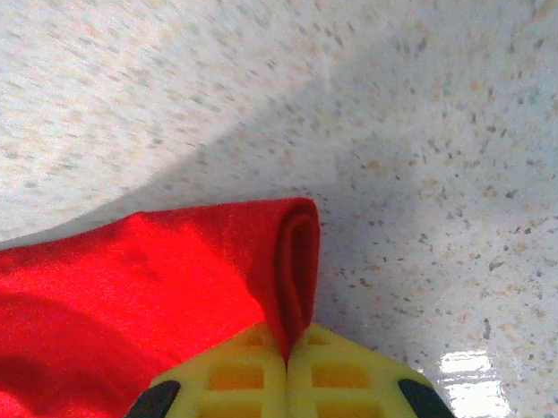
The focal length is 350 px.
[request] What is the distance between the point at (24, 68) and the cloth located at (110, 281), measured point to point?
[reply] about 11.0 cm
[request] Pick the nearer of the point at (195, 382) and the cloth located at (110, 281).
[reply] the point at (195, 382)
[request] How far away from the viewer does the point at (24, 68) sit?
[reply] about 16.7 cm
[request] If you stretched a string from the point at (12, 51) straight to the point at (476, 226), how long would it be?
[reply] about 21.9 cm
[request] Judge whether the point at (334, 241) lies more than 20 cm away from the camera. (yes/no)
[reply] no
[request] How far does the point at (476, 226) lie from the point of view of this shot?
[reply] about 12.5 cm
